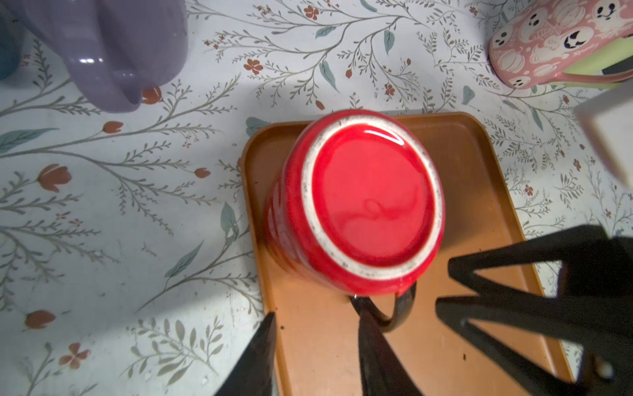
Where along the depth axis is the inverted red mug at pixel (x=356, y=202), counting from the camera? Somewhere near 0.097 m.
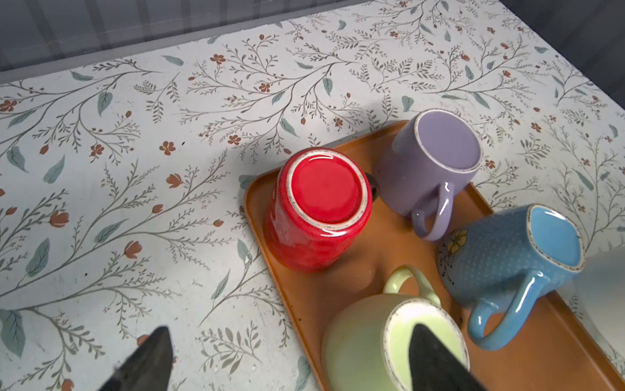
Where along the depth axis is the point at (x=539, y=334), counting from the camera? Somewhere near 0.356 m.
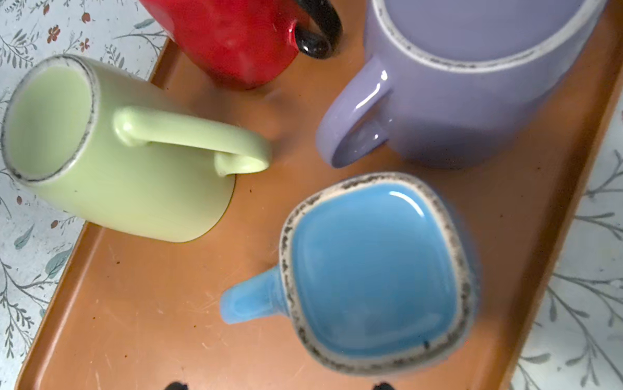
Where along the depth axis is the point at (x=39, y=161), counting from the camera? Somewhere near 0.142 m.
